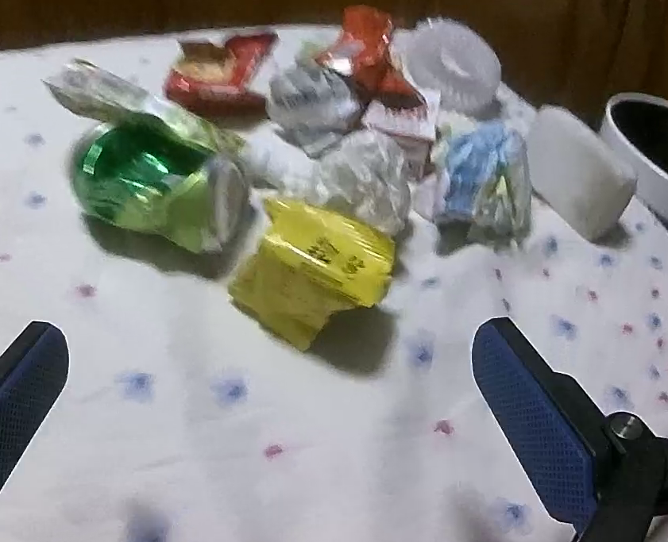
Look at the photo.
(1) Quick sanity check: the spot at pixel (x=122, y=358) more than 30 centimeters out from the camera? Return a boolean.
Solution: False
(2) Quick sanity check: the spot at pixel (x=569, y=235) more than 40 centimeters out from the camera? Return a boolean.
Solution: False
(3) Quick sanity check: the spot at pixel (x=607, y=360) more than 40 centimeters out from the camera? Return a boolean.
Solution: False
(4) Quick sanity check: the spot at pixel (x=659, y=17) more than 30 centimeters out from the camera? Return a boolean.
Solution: True
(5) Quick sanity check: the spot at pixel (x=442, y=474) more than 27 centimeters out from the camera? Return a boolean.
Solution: False
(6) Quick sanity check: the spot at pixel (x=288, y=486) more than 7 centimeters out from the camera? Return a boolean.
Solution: True
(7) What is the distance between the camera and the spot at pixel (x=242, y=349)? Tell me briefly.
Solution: Looks like 19.8 centimeters.
